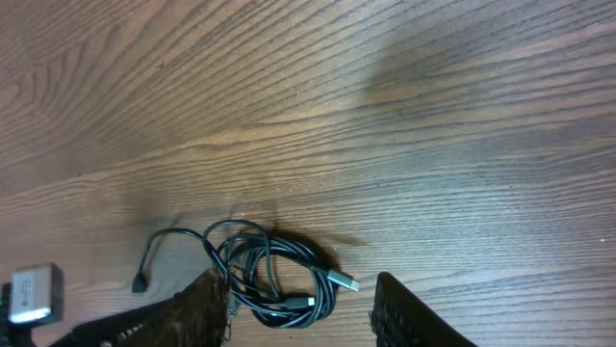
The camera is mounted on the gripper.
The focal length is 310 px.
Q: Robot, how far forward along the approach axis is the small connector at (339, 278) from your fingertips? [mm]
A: 155 mm ahead.
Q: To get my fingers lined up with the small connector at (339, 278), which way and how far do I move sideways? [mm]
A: 31 mm right, roughly.
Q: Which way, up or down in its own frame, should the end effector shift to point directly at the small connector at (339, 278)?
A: You'd move down.
